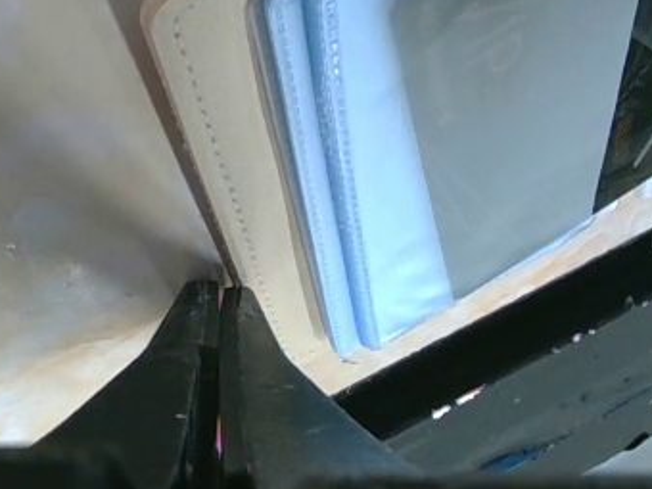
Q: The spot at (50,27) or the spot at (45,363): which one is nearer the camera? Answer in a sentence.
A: The spot at (50,27) is the nearer one.
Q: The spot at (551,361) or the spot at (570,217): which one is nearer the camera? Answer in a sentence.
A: The spot at (570,217) is the nearer one.
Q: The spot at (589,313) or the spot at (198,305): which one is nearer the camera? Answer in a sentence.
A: The spot at (198,305) is the nearer one.
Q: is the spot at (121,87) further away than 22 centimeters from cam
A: no
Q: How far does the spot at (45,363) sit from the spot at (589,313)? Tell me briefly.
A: Looks like 16.7 centimeters.
